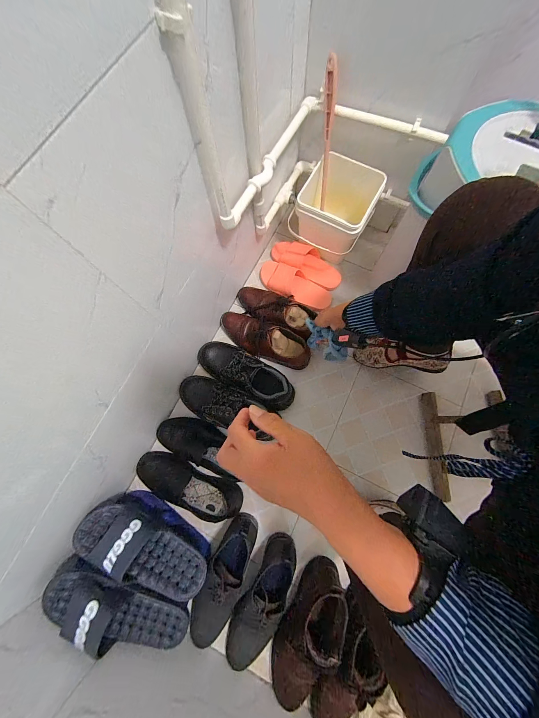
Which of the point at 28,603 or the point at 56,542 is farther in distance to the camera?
the point at 56,542

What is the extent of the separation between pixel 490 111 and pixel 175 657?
121.0cm

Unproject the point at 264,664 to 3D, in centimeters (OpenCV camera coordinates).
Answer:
(-1.1, 73.1, 61.8)

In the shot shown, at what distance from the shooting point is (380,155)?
2.140 ft

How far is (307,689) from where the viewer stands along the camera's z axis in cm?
59.5

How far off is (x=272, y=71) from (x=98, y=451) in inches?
39.61

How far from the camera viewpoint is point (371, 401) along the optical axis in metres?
0.758

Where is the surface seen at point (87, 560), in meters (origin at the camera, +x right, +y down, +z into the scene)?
(-0.353, 0.392, 0.502)

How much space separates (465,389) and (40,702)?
104.1 centimetres

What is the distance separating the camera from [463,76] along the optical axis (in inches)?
19.70

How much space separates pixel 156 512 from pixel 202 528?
0.402ft

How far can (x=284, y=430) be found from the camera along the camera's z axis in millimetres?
251

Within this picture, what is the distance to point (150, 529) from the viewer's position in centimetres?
55.3

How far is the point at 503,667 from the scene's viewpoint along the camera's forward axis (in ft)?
0.658

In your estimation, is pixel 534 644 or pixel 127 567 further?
pixel 127 567

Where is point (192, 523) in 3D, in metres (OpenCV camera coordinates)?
(-0.197, 0.421, 0.658)

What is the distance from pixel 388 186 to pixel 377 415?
0.647 m

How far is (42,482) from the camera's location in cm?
56.6

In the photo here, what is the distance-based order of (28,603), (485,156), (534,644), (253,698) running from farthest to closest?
1. (253,698)
2. (28,603)
3. (485,156)
4. (534,644)

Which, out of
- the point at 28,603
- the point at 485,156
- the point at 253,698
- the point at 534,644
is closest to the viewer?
the point at 534,644

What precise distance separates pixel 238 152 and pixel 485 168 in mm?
434

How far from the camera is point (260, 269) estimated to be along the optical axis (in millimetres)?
858

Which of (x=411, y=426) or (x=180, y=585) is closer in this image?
(x=180, y=585)
